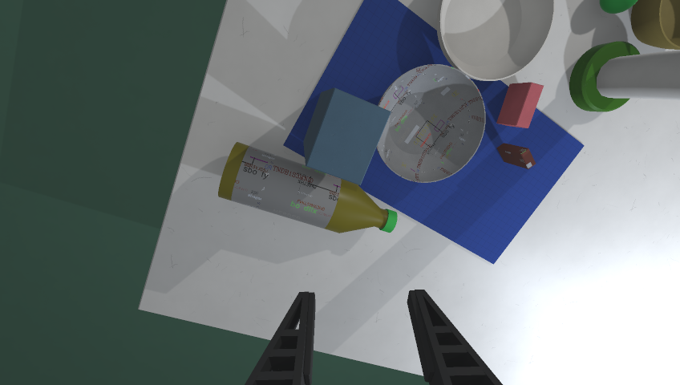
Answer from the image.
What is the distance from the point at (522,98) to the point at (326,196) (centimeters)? 27.7
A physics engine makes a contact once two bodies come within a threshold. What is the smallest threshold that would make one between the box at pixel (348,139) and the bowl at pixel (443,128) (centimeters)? 1.5
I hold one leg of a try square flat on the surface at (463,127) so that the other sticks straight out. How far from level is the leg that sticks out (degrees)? 45
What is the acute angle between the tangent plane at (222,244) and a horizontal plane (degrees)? 0
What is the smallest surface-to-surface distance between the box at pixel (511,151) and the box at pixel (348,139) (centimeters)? 21.2
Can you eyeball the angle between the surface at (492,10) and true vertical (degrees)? 90
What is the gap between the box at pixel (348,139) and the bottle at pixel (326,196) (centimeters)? 2.2
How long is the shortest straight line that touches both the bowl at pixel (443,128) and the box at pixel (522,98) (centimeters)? 4.6
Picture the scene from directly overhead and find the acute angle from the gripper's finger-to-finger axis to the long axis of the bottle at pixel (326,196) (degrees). 22
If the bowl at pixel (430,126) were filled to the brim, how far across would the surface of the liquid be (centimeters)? 13.8
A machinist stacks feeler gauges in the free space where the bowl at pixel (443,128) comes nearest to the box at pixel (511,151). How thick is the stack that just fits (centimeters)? 5.7
